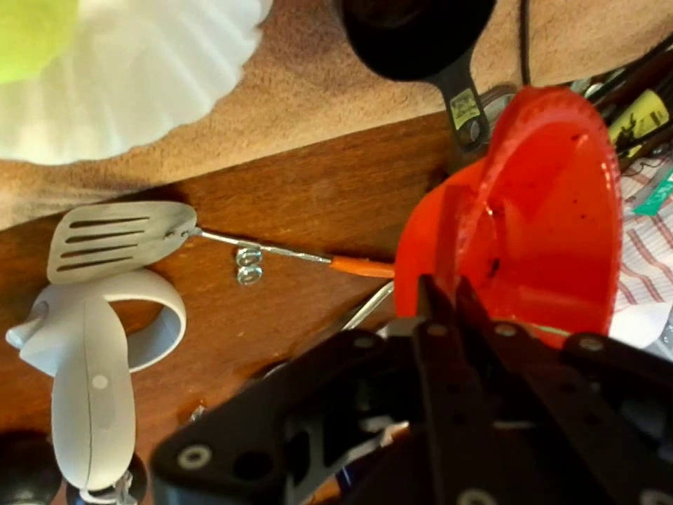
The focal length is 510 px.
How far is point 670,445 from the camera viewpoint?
103mm

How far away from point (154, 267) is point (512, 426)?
31.0 cm

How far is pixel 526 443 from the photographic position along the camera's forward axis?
9.1cm

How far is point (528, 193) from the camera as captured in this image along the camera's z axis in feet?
0.706

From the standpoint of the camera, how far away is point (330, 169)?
355 mm

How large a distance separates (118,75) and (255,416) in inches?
7.14

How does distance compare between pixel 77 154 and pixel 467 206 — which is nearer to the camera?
pixel 467 206

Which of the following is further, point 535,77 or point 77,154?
point 535,77

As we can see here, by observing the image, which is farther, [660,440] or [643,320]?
[643,320]

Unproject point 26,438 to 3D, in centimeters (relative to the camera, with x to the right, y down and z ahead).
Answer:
(-26.1, 15.6, 43.9)

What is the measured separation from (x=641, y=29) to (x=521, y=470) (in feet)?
1.267

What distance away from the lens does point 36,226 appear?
0.970ft

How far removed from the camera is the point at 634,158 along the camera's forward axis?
49.4cm

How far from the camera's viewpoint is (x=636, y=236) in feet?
1.850

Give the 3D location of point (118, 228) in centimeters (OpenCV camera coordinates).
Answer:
(-12.1, -1.3, 28.8)

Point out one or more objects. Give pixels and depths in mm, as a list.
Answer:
- wooden table (315, 189): 363 mm

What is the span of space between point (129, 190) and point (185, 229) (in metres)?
0.048

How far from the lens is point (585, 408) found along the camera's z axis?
0.091m
